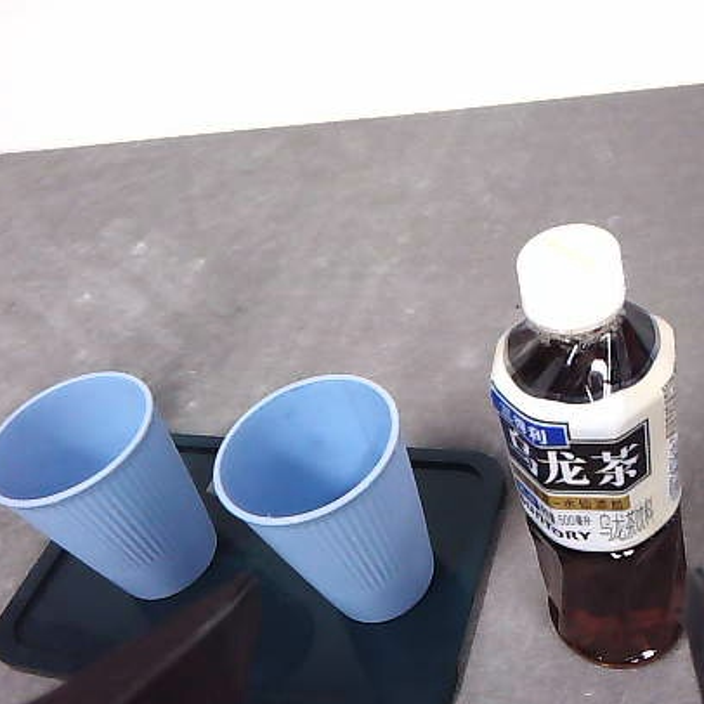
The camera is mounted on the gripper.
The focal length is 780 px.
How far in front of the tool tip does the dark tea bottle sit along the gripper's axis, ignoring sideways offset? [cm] About 11.6 cm, forward only.
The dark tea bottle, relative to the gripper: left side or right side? Confirmed: right.
